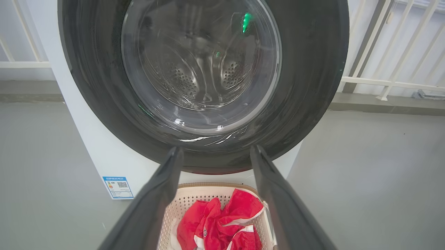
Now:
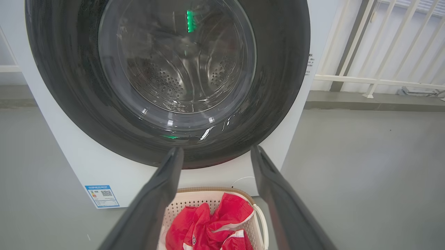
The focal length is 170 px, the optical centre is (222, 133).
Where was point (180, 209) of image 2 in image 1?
[191, 202]
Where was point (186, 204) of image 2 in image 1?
[197, 198]
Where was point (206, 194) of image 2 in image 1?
[217, 189]
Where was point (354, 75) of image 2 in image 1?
[368, 77]
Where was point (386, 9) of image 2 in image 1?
[403, 10]
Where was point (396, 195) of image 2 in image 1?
[408, 199]
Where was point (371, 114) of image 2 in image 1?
[384, 116]
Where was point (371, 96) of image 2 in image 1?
[385, 98]
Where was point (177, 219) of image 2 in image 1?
[188, 212]
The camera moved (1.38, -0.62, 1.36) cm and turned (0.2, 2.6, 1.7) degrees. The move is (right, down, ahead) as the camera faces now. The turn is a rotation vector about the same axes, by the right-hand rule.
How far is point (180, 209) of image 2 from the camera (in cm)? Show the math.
In image 1: (191, 202)
Lens distortion: small
With the camera's turn undone = (191, 202) rotated by (-0.2, -2.6, -1.7) degrees = (185, 204)
Parallax in x = 185 - 180 = 5 px, too small to triangulate
Depth by eye: about 52.2 cm
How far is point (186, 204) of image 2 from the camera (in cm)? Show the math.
In image 1: (197, 198)
Lens distortion: small
With the camera's turn undone = (197, 198) rotated by (-0.2, -2.6, -1.7) degrees = (191, 200)
Parallax in x = 191 - 186 = 5 px, too small to triangulate
Depth by eye: about 52.2 cm
